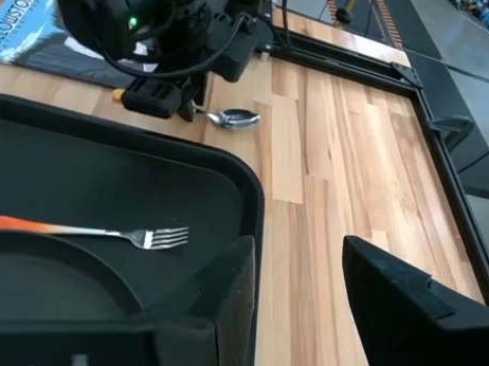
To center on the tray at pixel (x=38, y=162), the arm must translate left.
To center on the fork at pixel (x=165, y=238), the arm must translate left.
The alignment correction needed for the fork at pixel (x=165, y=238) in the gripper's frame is 0.12 m left and 0.12 m down.
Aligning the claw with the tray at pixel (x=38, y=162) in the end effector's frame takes 0.26 m left and 0.04 m down.
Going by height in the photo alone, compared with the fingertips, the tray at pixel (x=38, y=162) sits higher.
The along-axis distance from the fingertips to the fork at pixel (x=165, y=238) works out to 0.22 m.
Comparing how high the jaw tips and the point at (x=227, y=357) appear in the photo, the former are higher.
